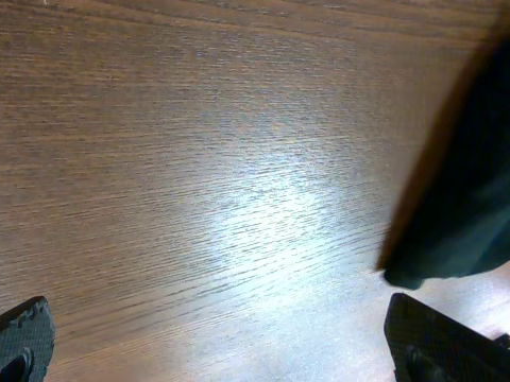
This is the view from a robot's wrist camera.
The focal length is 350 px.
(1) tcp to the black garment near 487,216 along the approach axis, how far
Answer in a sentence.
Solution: Looking down the gripper's axis, the fingertips are behind the black garment near 487,216 by 165 millimeters.
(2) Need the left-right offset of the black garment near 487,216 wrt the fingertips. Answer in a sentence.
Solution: In the left-right direction, the black garment near 487,216 is displaced from the claw by 211 millimeters to the right.
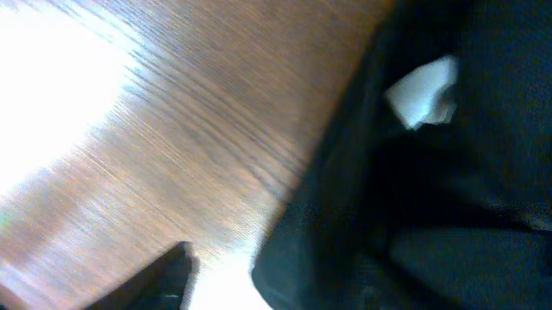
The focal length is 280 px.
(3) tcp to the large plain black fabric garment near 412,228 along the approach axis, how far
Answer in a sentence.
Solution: Looking down the gripper's axis, the fingertips are behind the large plain black fabric garment near 412,228 by 48 millimeters.
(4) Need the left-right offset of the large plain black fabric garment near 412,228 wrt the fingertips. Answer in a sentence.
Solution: In the left-right direction, the large plain black fabric garment near 412,228 is displaced from the claw by 74 millimeters to the right.
